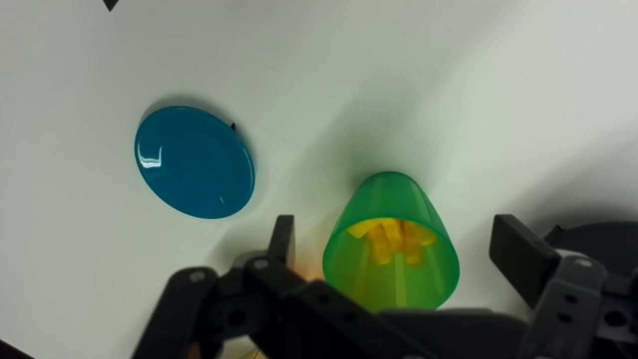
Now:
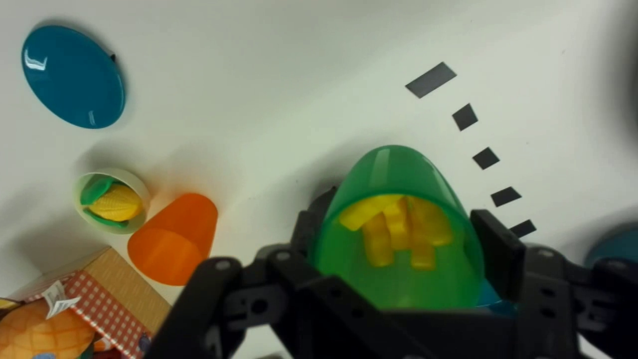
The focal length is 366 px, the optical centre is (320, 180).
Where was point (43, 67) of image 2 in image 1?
[159, 162]
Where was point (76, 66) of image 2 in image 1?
[194, 149]
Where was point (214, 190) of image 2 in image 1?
hidden
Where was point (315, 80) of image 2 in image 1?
[512, 79]
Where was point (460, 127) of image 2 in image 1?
out of view
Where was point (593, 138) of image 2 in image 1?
out of view
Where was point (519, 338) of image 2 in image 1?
on the gripper
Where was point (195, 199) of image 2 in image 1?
hidden
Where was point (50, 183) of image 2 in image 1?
hidden
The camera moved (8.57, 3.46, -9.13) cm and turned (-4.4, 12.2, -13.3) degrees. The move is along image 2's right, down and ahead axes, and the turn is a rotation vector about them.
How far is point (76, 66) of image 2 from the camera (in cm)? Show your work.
In image 1: (194, 149)
Lens distortion: small
Corrected for the turn = (194, 149) rotated by (4.4, -12.2, 13.3) degrees = (112, 75)
Shift in x = 112 - 76 = 36 px
Pixels from centre = 112 - 320 = -208 px
Depth = (focal length × move right - pixels from centre × move ahead) / shift = (366 × 8.57 - (-208) × (-9.13)) / 36 = (3136.62 - 1899.04) / 36 = 1237.58 / 36 = 34.4 cm
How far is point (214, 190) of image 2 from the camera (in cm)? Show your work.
In image 1: hidden, so can't triangulate
Depth by eye ≈ 41.0 cm
